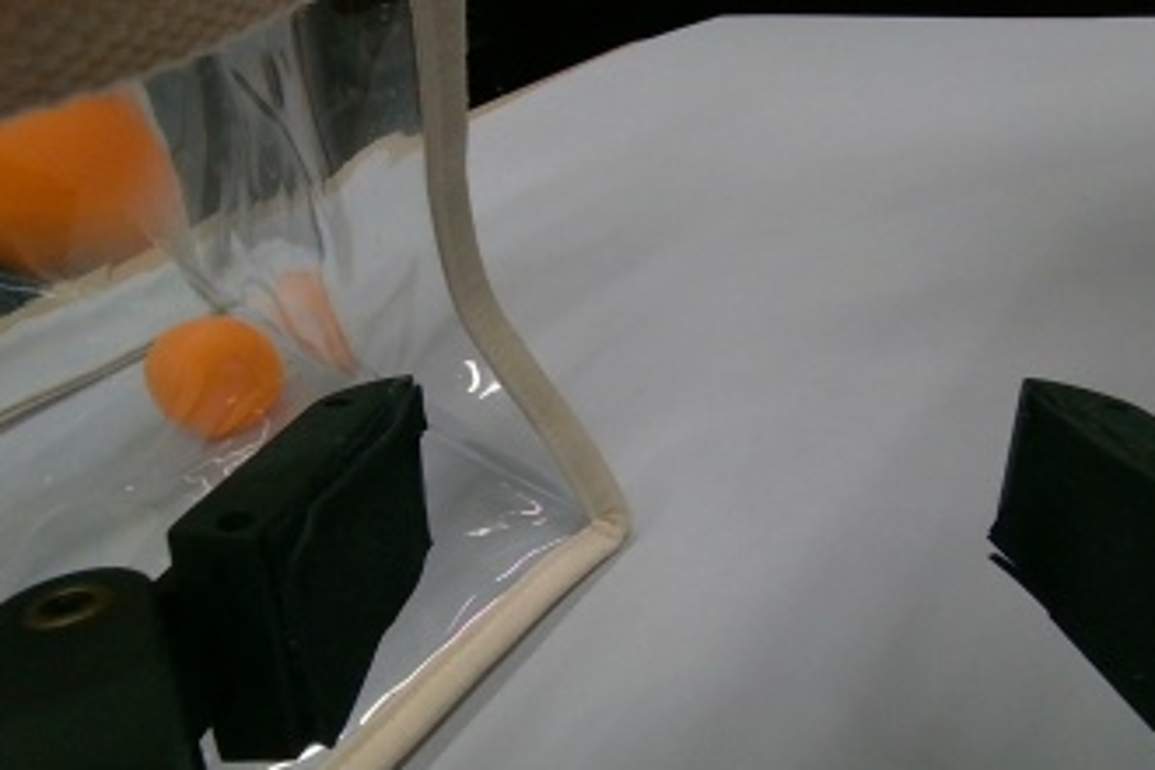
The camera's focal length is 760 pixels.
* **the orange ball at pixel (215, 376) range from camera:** 24 cm
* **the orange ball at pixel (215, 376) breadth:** 4 cm
